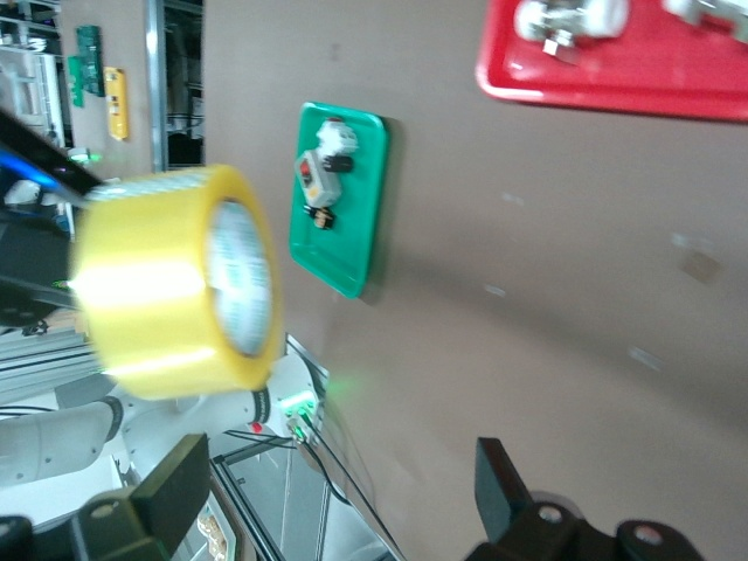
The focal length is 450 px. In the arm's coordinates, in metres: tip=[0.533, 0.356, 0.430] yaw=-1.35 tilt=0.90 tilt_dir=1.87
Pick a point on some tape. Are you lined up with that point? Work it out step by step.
Tape: pixel (175, 285)
Spot straight below the gripper: (713, 290)
Offset right in the picture ≈ -0.049 m
Offset up in the picture ≈ 0.058 m
Picture right, in the arm's axes = (cos(yaw), sin(yaw)) = (cos(-1.35), sin(-1.35)) = (0.219, -0.976)
Picture up, in the arm's axes = (-sin(yaw), cos(yaw)) = (0.976, 0.219)
Move = offset right × picture right + offset up × picture up = -0.049 × (0.219, -0.976) + 0.058 × (0.976, 0.219) = (0.046, 0.061) m
Target = tip + move = (0.533, 0.356) + (0.046, 0.061) = (0.579, 0.417) m
Distance to move = √(0.046² + 0.061²) = 0.076 m
Lined up (within 0.02 m)? 0.076 ≥ 0.02, so no
